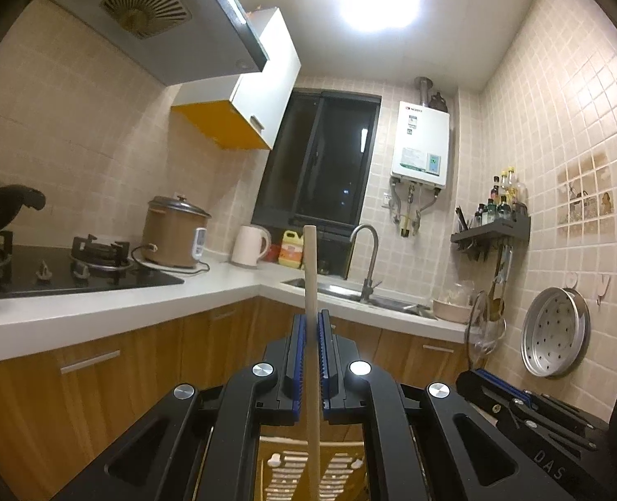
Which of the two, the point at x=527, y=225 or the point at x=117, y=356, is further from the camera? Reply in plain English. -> Given the point at x=527, y=225 and the point at x=117, y=356, the farther one from the lens is the point at x=527, y=225.
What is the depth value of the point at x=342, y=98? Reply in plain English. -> In camera coordinates, the point at x=342, y=98 has a depth of 162.8 cm.
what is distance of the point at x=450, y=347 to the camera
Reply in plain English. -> The scene depth at the point at x=450, y=347 is 84.5 cm.
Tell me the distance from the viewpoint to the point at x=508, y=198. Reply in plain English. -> In camera coordinates, the point at x=508, y=198 has a depth of 77.1 cm.
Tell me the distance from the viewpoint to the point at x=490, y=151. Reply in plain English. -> Judging by eye, the point at x=490, y=151 is 113.0 cm from the camera.
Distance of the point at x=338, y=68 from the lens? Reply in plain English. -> Relative to the camera, the point at x=338, y=68 sits at a depth of 152.6 cm.
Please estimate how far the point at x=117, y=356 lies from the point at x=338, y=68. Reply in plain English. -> Between the point at x=117, y=356 and the point at x=338, y=68, the distance is 204.1 cm.
